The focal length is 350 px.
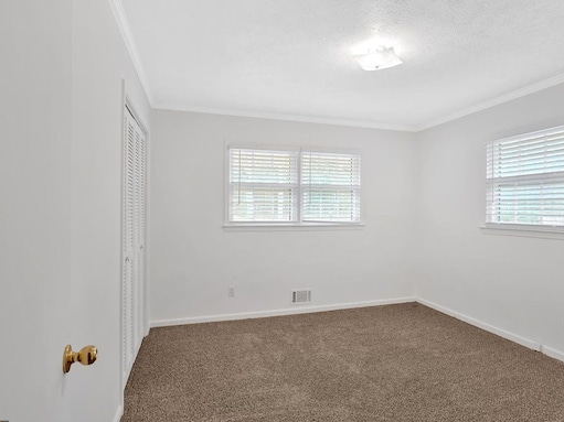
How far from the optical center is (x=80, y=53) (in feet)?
4.55

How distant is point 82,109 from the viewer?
1.44 meters

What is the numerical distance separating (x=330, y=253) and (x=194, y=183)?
1.88m

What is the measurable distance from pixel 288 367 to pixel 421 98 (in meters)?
2.91

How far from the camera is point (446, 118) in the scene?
13.9ft

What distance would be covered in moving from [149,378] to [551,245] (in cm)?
356

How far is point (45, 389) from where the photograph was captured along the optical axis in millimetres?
826

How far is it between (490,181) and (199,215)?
318cm

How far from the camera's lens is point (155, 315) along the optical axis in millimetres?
3828

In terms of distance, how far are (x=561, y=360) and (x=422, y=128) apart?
3032mm

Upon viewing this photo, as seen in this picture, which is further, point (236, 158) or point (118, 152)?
point (236, 158)

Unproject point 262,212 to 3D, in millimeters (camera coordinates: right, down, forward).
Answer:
(-236, 13, 4211)

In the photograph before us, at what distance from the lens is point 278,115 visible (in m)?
4.19

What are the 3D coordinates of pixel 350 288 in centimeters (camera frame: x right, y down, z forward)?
(89, 101, 453)

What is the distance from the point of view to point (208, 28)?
7.26 feet

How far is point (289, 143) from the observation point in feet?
14.1

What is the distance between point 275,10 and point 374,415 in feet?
8.31

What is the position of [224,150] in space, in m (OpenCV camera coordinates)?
(-0.66, -0.70, 4.04)

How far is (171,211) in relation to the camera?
3.86 meters

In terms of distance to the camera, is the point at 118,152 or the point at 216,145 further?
the point at 216,145

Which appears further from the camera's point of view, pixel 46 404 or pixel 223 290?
pixel 223 290

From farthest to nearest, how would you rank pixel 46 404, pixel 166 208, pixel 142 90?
pixel 166 208 > pixel 142 90 > pixel 46 404

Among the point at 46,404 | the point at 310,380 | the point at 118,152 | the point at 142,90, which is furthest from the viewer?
the point at 142,90
